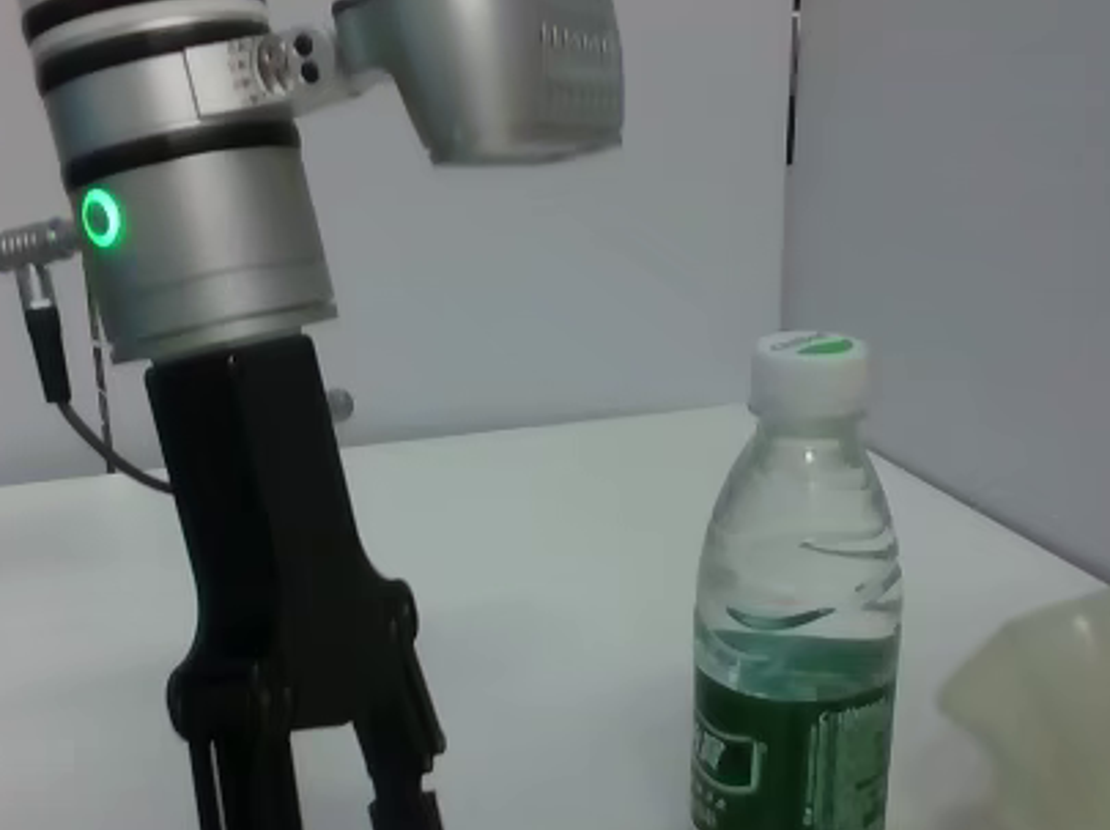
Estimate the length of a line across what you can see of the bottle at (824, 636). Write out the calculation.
True size ≈ 5.9 cm
Endpoints: (695, 627), (900, 642)
Apparent size = √((900 − 695)² + (642 − 627)²) = 206 px
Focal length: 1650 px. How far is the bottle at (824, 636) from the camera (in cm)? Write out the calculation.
Distance from the camera = focal length × true size / apparent size = 1650 × 5.9 / 206 = 47.3 cm
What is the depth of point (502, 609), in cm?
74.4
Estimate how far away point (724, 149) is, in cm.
97.8
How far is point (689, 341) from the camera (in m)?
1.02
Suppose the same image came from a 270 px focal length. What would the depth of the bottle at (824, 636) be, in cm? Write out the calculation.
Distance from the camera = focal length × true size / apparent size = 270 × 5.9 / 206 = 7.7 cm
